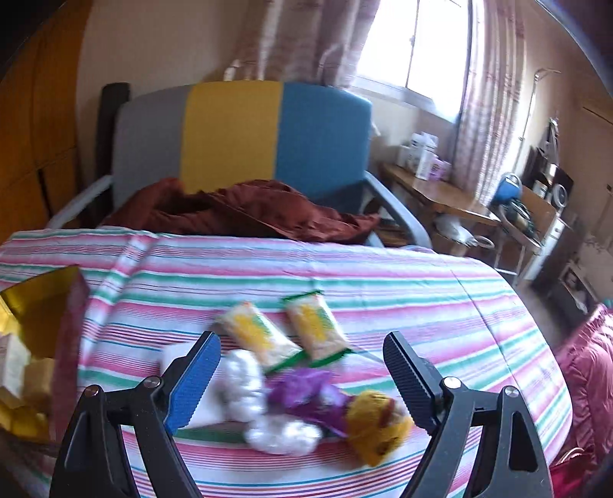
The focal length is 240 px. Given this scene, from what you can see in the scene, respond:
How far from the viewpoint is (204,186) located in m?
0.84

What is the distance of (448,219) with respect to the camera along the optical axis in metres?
0.90

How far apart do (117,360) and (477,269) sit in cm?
74.7

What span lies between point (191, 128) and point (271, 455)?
99.0 cm

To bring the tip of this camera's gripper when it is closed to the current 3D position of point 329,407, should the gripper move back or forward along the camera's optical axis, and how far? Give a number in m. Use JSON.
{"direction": "forward", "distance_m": 0.065}

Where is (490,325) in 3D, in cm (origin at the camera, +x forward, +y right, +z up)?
(34.0, 37.0, -11.2)

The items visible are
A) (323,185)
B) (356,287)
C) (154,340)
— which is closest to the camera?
(154,340)

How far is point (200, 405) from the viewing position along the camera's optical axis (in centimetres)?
18.6

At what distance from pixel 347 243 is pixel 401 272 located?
178 mm

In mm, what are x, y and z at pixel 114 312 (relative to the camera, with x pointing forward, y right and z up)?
(262, -273, -65)

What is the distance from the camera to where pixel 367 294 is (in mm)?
369

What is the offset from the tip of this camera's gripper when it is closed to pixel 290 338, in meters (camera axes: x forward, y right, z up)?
(0.160, -0.014, -0.052)

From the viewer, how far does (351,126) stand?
2.646ft

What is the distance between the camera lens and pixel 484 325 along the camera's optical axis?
33.9cm

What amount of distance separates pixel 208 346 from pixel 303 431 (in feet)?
0.46

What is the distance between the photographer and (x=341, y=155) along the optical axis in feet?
2.79

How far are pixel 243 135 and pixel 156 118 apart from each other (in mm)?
398

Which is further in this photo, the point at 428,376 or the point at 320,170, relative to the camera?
the point at 320,170

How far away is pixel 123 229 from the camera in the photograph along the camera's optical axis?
0.42 m

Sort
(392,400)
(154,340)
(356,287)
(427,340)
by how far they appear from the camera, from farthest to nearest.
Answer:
(356,287), (427,340), (154,340), (392,400)

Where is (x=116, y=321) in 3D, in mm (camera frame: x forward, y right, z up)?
(247, -257, -75)

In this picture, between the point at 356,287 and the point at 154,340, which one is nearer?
the point at 154,340

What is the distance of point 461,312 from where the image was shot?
0.36 m

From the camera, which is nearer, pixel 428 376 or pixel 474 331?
pixel 428 376

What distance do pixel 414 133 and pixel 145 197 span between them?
1.33 meters

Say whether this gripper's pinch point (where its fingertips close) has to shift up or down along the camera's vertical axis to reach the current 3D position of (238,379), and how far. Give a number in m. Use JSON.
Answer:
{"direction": "down", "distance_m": 0.071}

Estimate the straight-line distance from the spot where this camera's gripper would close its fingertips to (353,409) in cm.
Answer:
12.8
